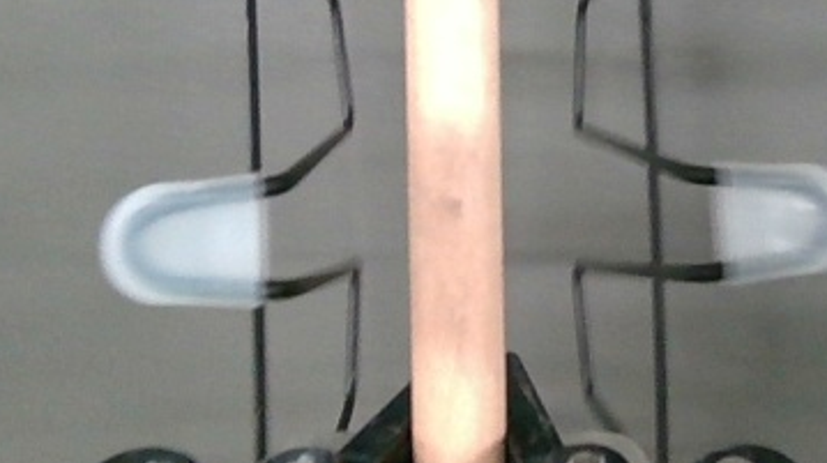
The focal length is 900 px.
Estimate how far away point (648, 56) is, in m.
0.387
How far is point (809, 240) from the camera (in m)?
0.152
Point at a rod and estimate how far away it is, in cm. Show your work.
Location: (452, 1)
Endpoints: (407, 93), (501, 91)
Size in pixels = √((501 - 407)² + (93 - 91)²) = 94 px
Real size ≈ 1.4 cm
Distance = focal length · real size / size in pixels = 900 · 1.4 / 94 = 13.4 cm
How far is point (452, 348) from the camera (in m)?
0.132
